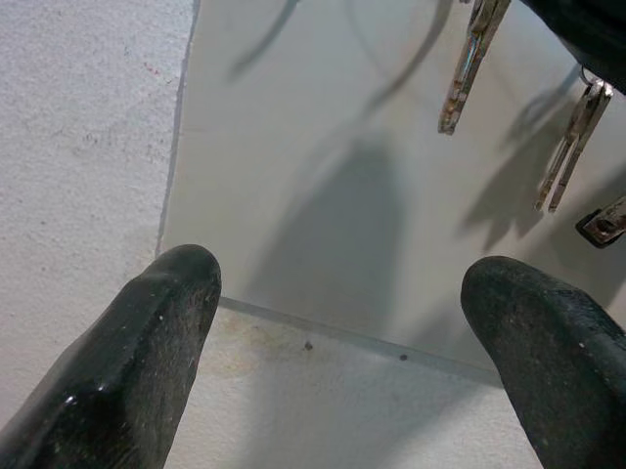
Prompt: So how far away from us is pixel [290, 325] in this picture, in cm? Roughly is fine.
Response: Approximately 23 cm

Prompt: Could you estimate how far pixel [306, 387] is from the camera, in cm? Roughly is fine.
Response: Approximately 24 cm

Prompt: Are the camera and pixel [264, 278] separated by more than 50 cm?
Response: No

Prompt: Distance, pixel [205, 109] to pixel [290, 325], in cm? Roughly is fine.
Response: Approximately 13 cm

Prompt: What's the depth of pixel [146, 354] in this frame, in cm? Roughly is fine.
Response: Approximately 6 cm

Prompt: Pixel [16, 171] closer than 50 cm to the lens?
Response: Yes

